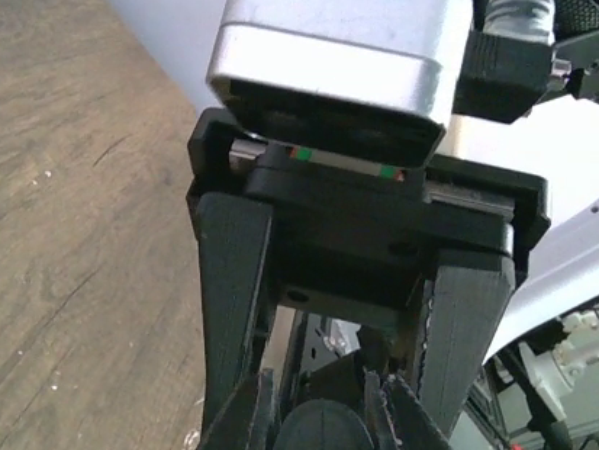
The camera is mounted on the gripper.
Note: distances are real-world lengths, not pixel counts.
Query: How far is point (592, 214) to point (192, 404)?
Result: 322 millimetres.
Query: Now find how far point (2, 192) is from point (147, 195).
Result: 145 millimetres.
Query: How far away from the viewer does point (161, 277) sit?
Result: 459 millimetres.
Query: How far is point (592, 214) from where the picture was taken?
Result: 411 millimetres.
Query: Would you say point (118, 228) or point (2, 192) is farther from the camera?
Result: Point (118, 228).
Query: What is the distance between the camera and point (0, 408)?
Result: 296 millimetres.
